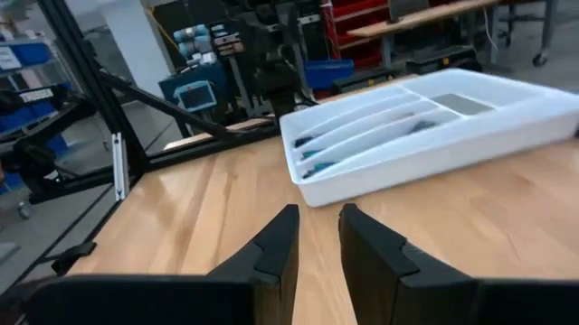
Operator: Find how much deeper the point at (355, 14) is than the point at (184, 169) in this image. (Unit: cm)
Robot: approximately 282.8 centimetres
Operator: Hey, which is nearer the camera, the point at (355, 116) or the point at (405, 271)?
Robot: the point at (405, 271)
Operator: Distance of the point at (355, 14) relative to the point at (405, 271)? (Unit: cm)
Robot: approximately 395.2 centimetres
